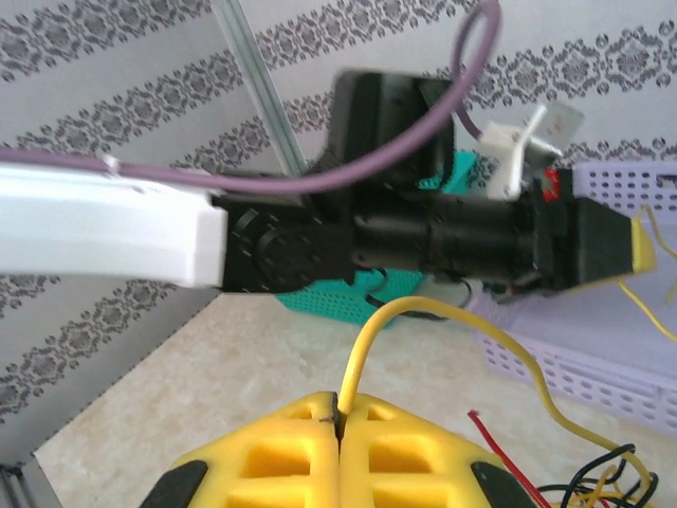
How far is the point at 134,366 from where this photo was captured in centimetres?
74.7

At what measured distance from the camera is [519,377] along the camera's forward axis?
41.0 centimetres

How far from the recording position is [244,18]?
2.600 ft

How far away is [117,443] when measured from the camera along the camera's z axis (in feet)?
1.792

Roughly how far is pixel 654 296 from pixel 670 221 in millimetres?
142

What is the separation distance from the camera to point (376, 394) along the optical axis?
0.471 m

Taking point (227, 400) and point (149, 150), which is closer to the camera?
point (227, 400)

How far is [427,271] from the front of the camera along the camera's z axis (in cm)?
27.1

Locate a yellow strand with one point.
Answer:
(360, 348)

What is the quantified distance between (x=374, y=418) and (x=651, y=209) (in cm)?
60.6

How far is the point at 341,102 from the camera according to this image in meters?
0.232

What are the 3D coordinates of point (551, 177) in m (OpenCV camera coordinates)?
(0.125, -0.048, 0.242)

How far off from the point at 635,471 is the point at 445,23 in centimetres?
56.8

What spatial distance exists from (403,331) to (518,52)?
0.400 meters

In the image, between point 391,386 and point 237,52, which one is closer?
point 391,386

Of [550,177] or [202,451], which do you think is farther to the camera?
[550,177]

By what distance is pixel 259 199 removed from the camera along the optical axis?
0.739 ft

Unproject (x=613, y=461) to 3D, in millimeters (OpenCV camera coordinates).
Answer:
(220, 163, 331)
